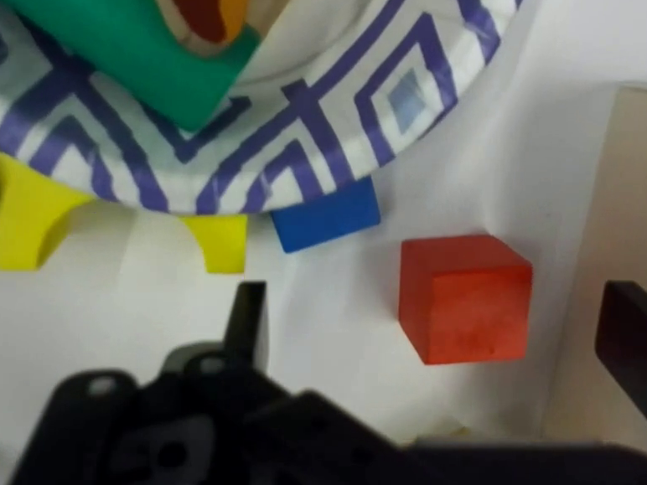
**Question:** Report the depth value at the small blue block near (x=327, y=220).
1) 10 cm 2) 17 cm
**Answer:** 2

**Question:** i need the depth for the blue-and-white patterned bowl near (x=394, y=107)
1) 8 cm 2) 15 cm
**Answer:** 2

**Question:** Compute the depth of the surface at (x=267, y=141) in camera coordinates.
1) 15 cm 2) 10 cm
**Answer:** 1

**Question:** Tell me if the smooth white table near (x=26, y=324) is beyond 10 cm from the camera.
1) Yes 2) No
**Answer:** 1

**Question:** How far is the surface at (x=341, y=291) from me, looking through this camera?
1) 6 cm 2) 11 cm 3) 20 cm 4) 4 cm
**Answer:** 3

